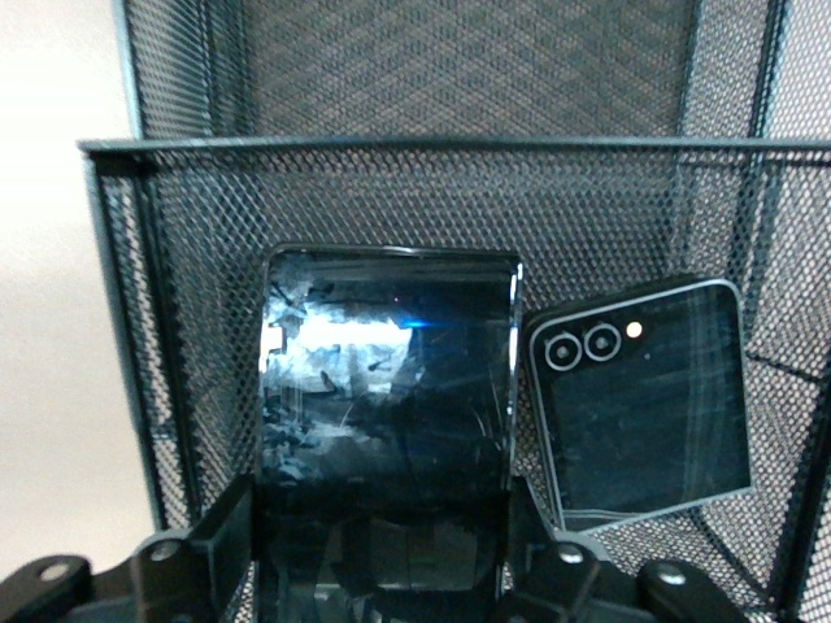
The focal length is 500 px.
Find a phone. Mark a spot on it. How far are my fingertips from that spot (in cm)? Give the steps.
Where the fingertips would meet: at (385, 496), depth ≈ 16.4 cm
Phone: at (636, 370), depth ≈ 16.5 cm
Ahead = object depth - fingertip depth = 16.5 - 16.4 = 0.1 cm
Right of the fingertips ≈ 8.2 cm
Down from the fingertips ≈ -4.1 cm
Straight-line distance = sqrt(ahead^2 + right^2 + down^2) = sqrt(0.1^2 + 8.2^2 + (-4.1)^2) = 9.2 cm
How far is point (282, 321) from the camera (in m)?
0.14
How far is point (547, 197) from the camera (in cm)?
28.5
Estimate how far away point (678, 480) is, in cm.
17.7
